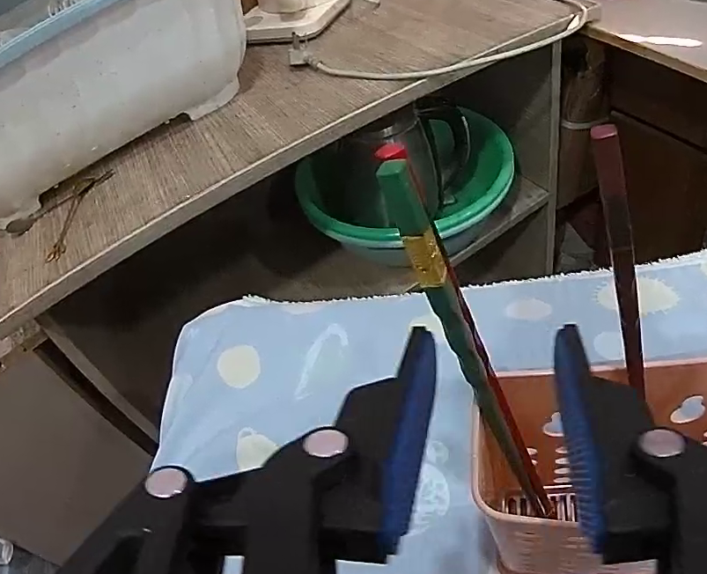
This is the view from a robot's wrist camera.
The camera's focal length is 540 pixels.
I'm trying to figure out if point [697, 62] or the basket at [537, 535] is closer to the camera. Which? The basket at [537, 535].
Ranking point [312, 354] and point [294, 94] by distance from the camera, which comes out farther? Point [294, 94].
closer to camera: point [653, 375] or point [550, 3]? Point [653, 375].
Is point [629, 18] at less than 100 centimetres from the camera? (yes/no) Yes.
Could you tell me how far apart point [312, 354] and the basket at [537, 535] really are? Around 24.0 centimetres.
